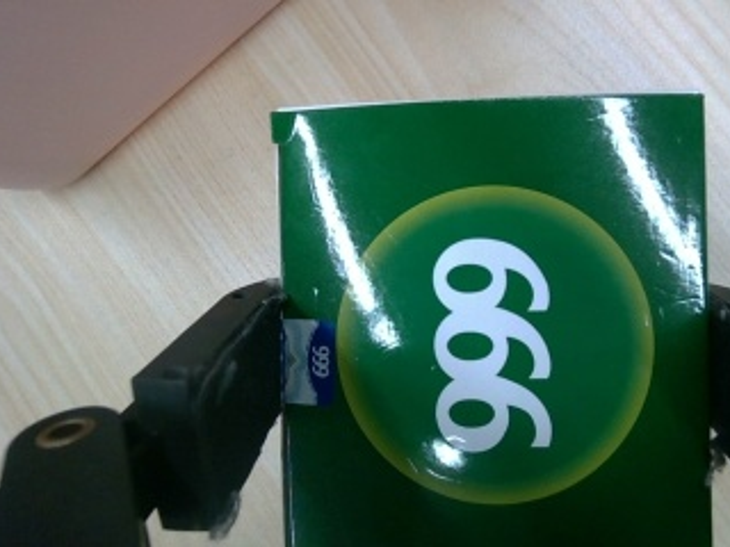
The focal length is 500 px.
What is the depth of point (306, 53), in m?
0.17
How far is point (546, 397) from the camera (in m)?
0.08
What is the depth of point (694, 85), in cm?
15.6
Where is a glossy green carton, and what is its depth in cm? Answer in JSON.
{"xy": [496, 219], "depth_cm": 7.8}
